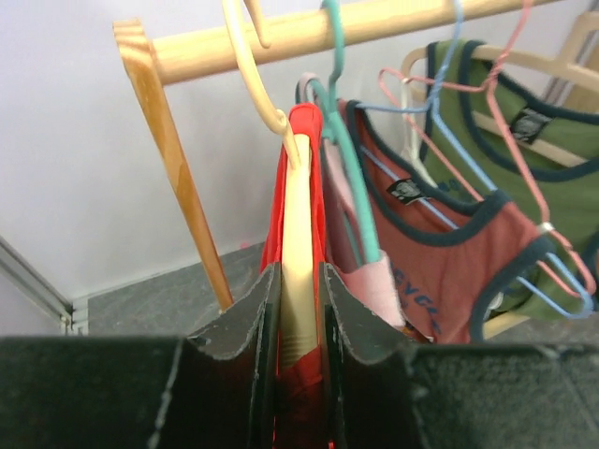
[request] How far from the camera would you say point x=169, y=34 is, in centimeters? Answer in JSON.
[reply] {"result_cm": 50}
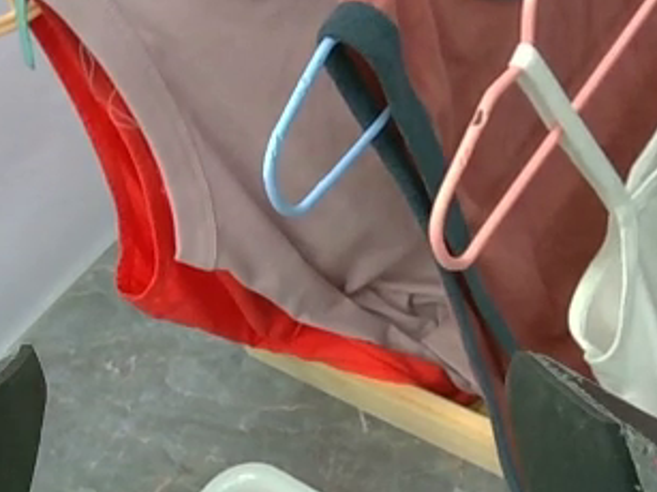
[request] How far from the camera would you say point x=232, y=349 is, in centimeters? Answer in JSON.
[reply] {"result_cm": 76}
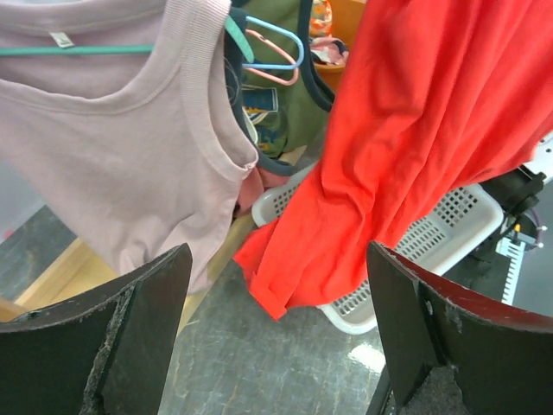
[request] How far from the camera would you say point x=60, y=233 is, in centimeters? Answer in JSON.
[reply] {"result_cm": 64}
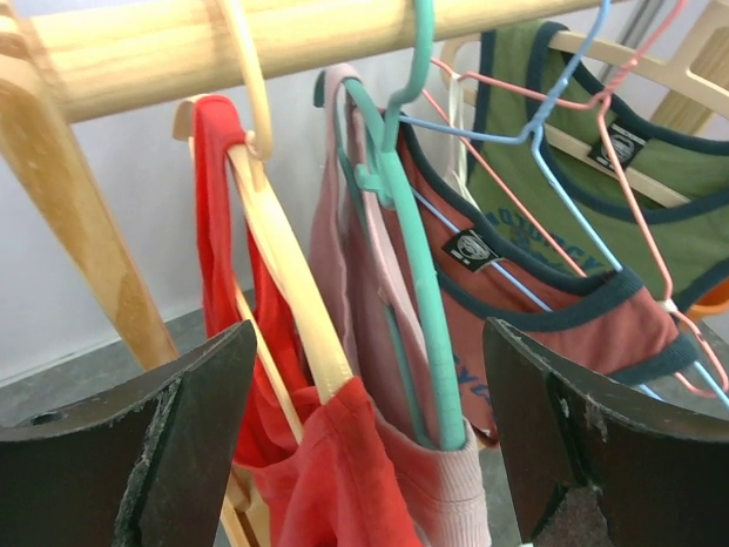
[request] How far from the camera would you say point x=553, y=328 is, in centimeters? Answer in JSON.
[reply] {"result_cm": 33}
